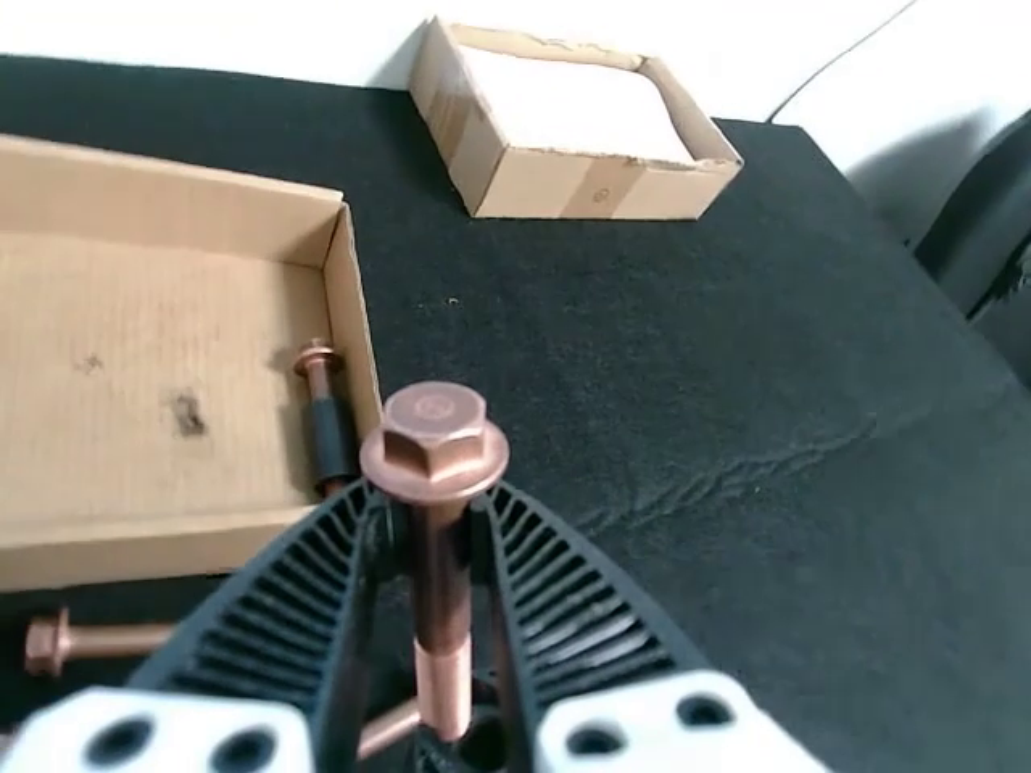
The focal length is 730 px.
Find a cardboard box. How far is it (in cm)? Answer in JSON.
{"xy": [163, 282], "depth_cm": 33.2}
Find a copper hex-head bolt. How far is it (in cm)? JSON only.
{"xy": [435, 454], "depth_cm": 10.6}
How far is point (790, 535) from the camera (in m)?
0.377
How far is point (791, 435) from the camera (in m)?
0.419
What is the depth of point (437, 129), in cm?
45.9
